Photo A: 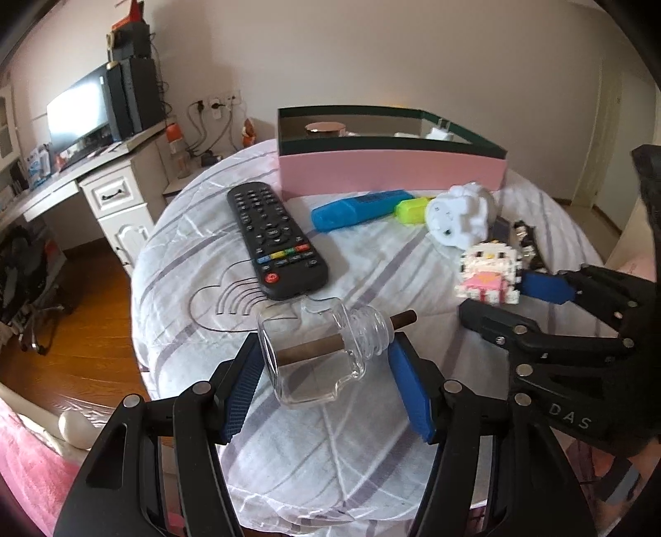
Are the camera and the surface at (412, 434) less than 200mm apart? yep
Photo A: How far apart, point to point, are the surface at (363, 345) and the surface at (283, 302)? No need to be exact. About 57mm apart.
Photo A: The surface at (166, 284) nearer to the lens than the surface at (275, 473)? nope
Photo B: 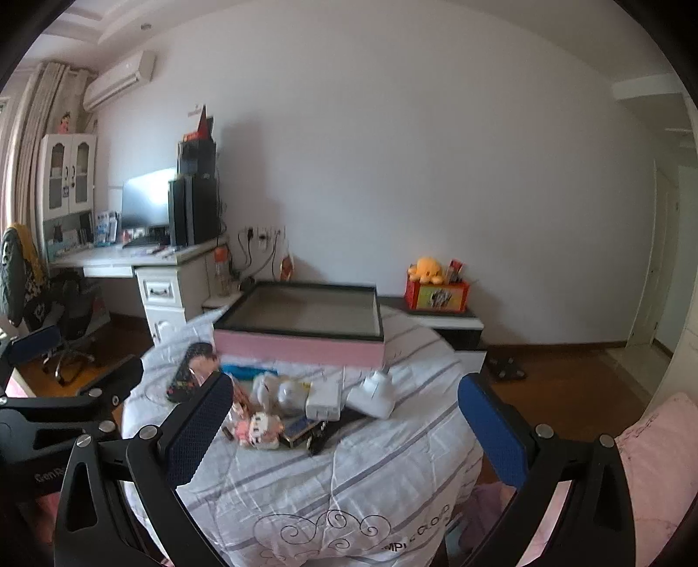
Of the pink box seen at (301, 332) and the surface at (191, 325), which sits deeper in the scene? The surface at (191, 325) is farther.
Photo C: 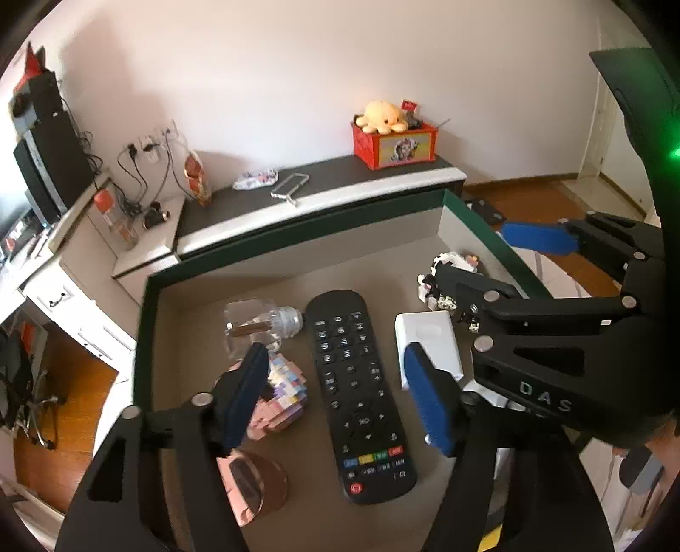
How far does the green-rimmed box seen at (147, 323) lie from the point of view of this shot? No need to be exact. That's 157mm.
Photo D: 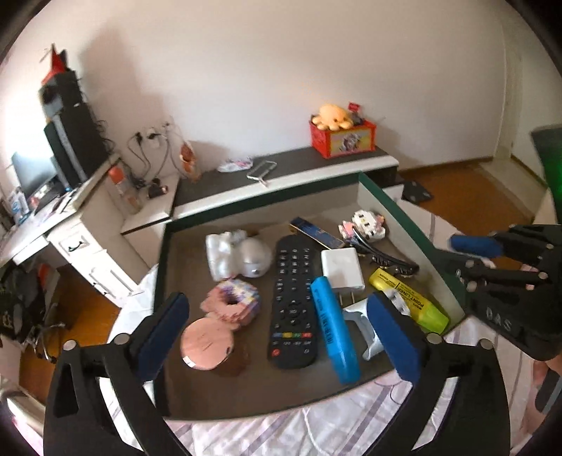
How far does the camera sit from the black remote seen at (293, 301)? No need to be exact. Somewhere near 199mm.
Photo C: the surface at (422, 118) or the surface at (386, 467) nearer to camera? The surface at (386, 467) is nearer the lens.
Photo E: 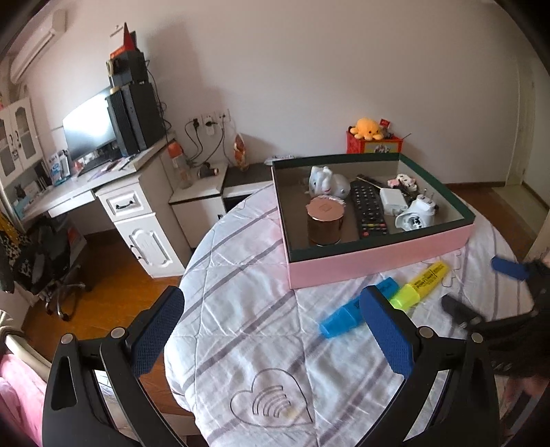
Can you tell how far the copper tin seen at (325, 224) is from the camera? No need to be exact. I'd say 235mm.
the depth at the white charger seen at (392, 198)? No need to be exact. Estimated at 294mm.
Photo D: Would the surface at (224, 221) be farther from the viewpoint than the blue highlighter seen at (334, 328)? yep
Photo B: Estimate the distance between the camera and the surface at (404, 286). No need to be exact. Looks like 1563mm.
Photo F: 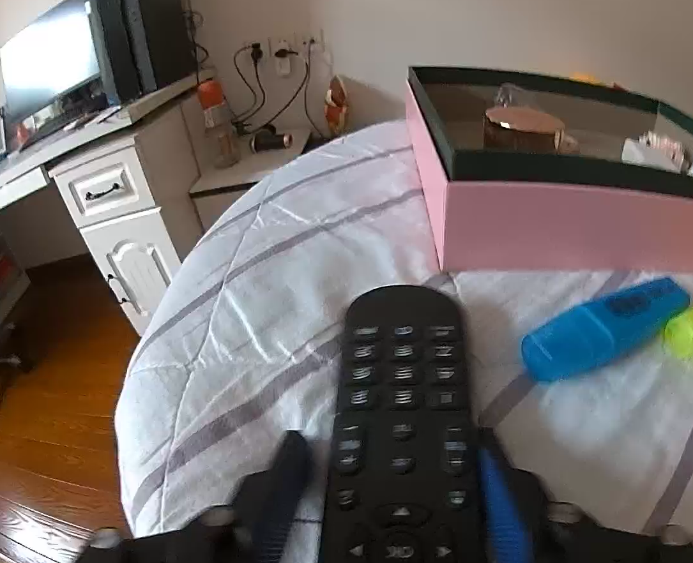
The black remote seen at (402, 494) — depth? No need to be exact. Roughly 88mm.
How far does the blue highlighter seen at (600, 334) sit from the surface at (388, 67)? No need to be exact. The distance is about 1220mm.
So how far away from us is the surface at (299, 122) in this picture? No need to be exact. About 1235mm from the camera.
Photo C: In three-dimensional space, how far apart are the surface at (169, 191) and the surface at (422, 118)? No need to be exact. ~1229mm
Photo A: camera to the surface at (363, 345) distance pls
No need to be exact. Looks like 102mm.
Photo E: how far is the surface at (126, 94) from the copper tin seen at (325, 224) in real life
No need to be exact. I get 1066mm.
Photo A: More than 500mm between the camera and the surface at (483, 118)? yep
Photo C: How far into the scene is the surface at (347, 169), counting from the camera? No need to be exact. Around 1009mm.
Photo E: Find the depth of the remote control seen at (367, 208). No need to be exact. Looks like 295mm.
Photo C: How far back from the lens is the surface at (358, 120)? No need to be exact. Roughly 899mm.
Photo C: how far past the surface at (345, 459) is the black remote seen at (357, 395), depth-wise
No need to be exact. Approximately 23mm.
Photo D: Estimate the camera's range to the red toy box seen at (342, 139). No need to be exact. About 997mm from the camera.
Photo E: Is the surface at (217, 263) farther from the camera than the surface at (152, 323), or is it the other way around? the surface at (217, 263)
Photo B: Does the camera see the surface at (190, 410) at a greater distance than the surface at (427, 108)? nope
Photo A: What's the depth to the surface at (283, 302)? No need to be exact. 142mm, roughly.
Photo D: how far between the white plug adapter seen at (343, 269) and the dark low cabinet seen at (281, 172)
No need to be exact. It's about 867mm.
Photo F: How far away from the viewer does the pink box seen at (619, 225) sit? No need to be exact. Depth: 150mm.
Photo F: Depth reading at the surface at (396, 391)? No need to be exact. It's 114mm away.
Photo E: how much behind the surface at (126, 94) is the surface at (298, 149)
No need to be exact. 599mm behind.
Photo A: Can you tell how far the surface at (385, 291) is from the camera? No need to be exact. Estimated at 150mm.
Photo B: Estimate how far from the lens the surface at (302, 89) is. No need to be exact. Depth: 1189mm.
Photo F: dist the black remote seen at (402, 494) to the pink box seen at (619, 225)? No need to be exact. Close to 152mm.
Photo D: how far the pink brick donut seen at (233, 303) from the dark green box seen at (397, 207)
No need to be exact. Just about 206mm.
